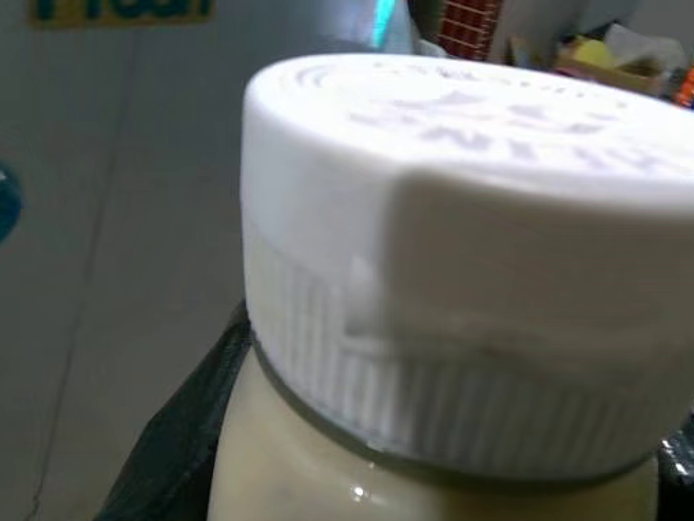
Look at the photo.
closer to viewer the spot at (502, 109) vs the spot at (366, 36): The spot at (502, 109)
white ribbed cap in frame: 1
